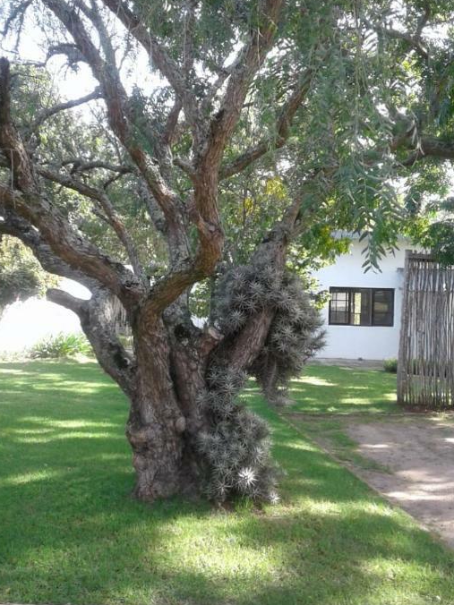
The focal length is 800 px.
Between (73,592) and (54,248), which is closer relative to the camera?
(73,592)

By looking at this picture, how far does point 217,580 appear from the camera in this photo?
5.28 meters

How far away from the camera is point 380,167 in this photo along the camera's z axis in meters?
4.51

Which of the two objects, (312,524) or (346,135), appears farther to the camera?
(312,524)

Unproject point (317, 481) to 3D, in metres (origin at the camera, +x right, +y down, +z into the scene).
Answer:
(0.88, 1.74, 7.81)

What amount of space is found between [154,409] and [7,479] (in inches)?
70.3

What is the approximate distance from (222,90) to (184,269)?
3008 millimetres

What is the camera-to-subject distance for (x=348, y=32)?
5.61 metres

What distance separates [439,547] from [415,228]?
27.0 feet

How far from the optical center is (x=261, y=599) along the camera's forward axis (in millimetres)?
5019

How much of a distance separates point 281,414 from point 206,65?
6.66 meters

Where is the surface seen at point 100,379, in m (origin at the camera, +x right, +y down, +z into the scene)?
(-2.53, 1.55, 16.12)

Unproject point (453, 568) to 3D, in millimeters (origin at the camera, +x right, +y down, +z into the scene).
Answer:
(1608, 1890, 5704)

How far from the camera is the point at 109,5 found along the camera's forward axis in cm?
695

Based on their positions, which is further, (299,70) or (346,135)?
(299,70)

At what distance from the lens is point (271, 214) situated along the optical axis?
952cm

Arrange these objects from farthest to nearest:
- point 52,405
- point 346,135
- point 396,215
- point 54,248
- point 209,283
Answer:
1. point 52,405
2. point 209,283
3. point 54,248
4. point 346,135
5. point 396,215

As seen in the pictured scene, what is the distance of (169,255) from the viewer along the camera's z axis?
7200mm

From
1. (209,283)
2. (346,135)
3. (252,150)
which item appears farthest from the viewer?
(209,283)

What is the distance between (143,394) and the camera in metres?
6.59

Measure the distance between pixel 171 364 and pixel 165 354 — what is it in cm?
19

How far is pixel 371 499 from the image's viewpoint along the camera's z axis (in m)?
7.32

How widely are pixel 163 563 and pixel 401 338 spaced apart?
8.65 m
